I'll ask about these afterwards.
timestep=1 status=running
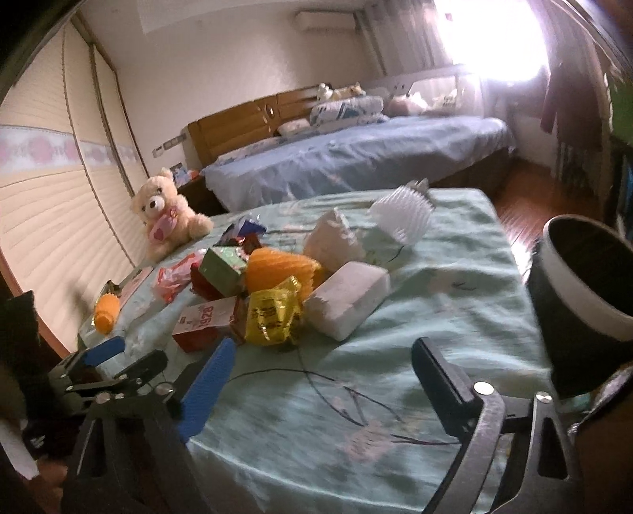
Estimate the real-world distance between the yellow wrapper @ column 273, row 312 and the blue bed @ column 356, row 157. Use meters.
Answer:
0.643
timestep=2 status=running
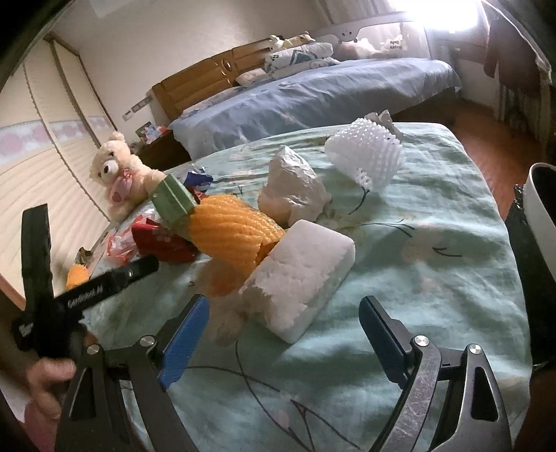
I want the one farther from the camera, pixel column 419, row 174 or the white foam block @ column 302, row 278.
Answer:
pixel column 419, row 174
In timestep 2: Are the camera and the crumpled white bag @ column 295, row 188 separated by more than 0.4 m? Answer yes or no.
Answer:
no
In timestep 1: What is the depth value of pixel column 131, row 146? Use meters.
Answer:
1.570
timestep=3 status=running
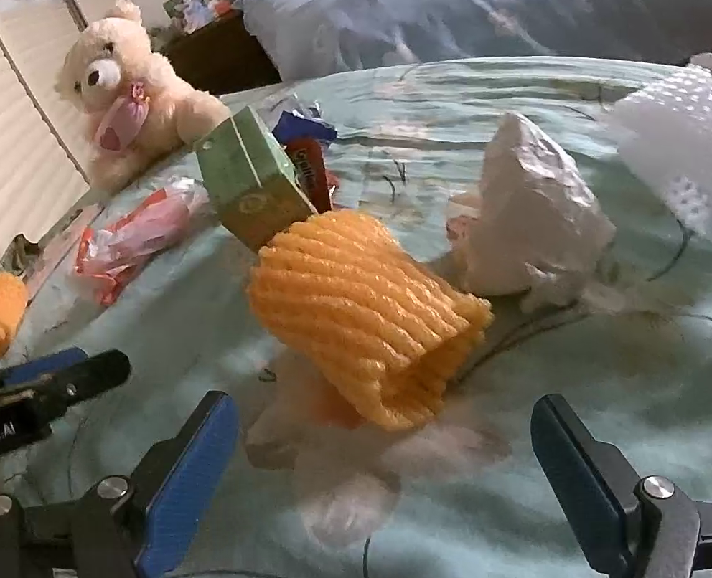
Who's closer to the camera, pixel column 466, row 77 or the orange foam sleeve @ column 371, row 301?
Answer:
orange foam sleeve @ column 371, row 301
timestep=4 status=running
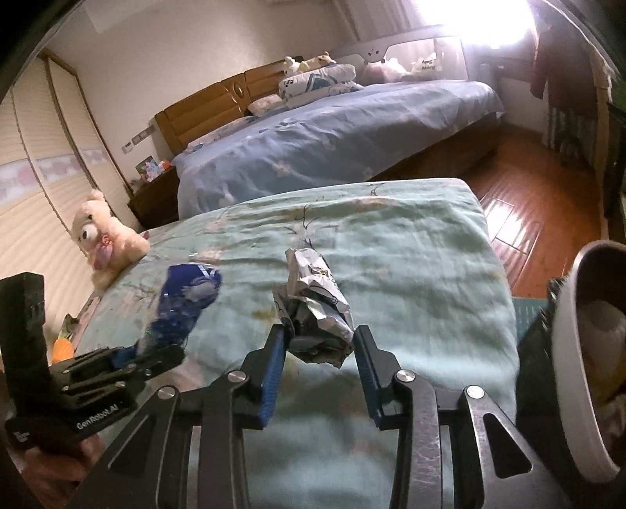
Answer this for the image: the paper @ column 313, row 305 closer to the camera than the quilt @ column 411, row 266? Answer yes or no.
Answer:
yes
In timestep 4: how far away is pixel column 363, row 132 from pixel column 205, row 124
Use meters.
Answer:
2.084
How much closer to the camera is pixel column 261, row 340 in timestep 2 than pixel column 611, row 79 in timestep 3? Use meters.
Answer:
0.122
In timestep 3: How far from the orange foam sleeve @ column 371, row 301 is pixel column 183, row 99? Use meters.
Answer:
0.445
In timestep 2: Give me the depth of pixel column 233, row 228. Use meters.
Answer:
0.155
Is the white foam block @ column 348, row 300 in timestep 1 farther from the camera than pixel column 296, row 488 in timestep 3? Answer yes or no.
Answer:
yes
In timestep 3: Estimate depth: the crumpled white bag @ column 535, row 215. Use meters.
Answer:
0.143
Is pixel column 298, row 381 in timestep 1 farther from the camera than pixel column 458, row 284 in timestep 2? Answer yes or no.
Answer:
yes
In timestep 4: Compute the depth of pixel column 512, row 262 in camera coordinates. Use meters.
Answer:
0.686
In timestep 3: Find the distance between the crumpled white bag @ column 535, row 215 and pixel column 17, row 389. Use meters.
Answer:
0.210
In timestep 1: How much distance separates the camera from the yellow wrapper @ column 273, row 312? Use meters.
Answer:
0.204
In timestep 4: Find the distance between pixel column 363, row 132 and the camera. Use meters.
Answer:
0.594
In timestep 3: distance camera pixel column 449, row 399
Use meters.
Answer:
0.157
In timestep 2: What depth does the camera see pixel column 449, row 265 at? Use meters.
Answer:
0.123
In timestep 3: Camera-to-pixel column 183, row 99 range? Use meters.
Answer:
0.457
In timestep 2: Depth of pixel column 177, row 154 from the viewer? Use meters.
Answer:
1.906
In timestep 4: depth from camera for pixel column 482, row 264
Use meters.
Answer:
0.165
